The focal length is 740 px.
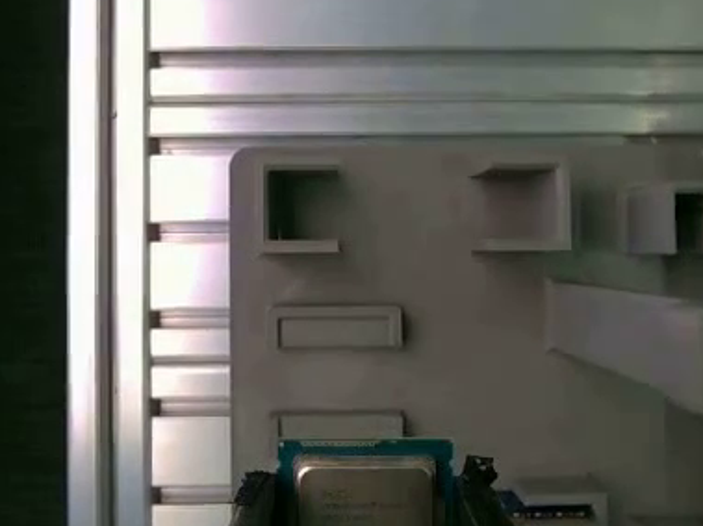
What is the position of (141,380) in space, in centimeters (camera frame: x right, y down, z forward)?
(-9.6, 5.4, 33.5)

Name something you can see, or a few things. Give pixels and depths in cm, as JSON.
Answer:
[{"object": "grey fixture plate", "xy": [472, 354], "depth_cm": 33.7}]

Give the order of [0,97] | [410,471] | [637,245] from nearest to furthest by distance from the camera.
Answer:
[410,471], [637,245], [0,97]

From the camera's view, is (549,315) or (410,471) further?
(549,315)

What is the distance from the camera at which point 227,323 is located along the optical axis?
0.34 m

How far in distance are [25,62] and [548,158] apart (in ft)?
3.55

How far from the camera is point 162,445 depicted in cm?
33.8

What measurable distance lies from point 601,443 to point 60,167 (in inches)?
40.48

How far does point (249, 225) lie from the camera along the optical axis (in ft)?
1.08

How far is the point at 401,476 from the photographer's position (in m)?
0.15

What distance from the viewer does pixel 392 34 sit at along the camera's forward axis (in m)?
0.34

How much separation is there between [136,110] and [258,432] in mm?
157

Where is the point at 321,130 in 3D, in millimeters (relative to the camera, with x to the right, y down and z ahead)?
(-14, -62, 338)

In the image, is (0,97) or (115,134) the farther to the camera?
(0,97)

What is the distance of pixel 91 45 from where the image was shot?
1.073ft

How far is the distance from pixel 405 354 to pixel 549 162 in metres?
0.11

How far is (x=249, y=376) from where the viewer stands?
0.33 meters

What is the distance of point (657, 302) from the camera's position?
0.738 ft
